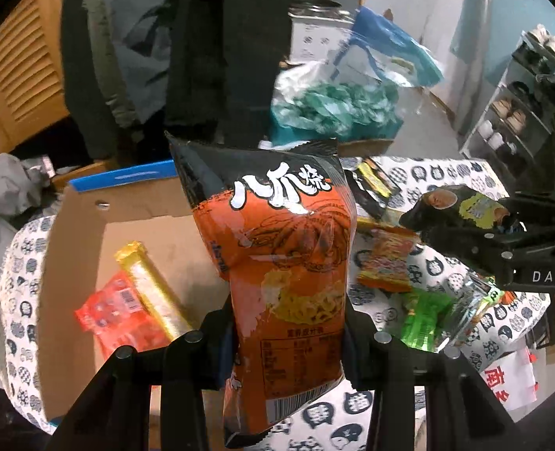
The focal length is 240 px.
How much distance separates the camera from the surface at (132, 48) in inches? Use a full sentence.
Relative to the camera, the surface at (132, 48) sits at a depth of 12.8 in.
How much is the distance from the surface at (449, 125) to the orange bag near (288, 258) in inches? Use a full sentence.
The actual distance between the surface at (449, 125) and the orange bag near (288, 258) is close to 68.5 in.
How far is the open box near (91, 231) to the surface at (85, 293) in inches? Use a full sentence.
The direct distance between the open box near (91, 231) and the surface at (85, 293) works out to 3.7 in.
